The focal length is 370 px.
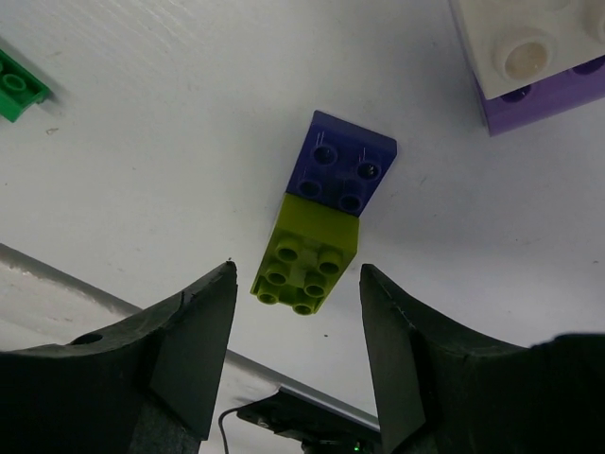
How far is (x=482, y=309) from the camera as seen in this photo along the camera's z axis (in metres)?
0.197

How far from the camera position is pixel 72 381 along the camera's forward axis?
5.0cm

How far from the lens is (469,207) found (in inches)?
5.94

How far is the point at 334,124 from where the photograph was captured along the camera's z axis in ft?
0.421

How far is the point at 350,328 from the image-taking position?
229 millimetres

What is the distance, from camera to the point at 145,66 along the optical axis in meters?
0.126

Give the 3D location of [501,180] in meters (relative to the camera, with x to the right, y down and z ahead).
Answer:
(0.072, -0.017, 0.139)

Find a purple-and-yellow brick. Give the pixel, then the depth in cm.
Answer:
[327,222], 14.1 cm

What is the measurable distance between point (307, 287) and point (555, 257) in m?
0.111

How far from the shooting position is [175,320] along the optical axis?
0.088 m

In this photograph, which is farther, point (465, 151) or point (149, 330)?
point (465, 151)

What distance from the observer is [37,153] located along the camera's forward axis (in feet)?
0.528

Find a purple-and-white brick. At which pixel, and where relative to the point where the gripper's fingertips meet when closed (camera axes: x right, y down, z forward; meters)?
(529, 56), offset (0.049, -0.052, -0.076)

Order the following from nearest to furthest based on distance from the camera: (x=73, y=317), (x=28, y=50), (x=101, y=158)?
(x=28, y=50), (x=101, y=158), (x=73, y=317)

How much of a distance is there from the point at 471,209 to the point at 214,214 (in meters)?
0.112

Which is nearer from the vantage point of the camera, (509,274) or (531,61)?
(531,61)

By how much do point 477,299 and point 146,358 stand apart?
0.170 meters

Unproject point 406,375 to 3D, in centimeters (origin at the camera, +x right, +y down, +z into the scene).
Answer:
(1.9, 3.0, 7.5)

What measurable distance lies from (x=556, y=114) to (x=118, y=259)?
0.708ft
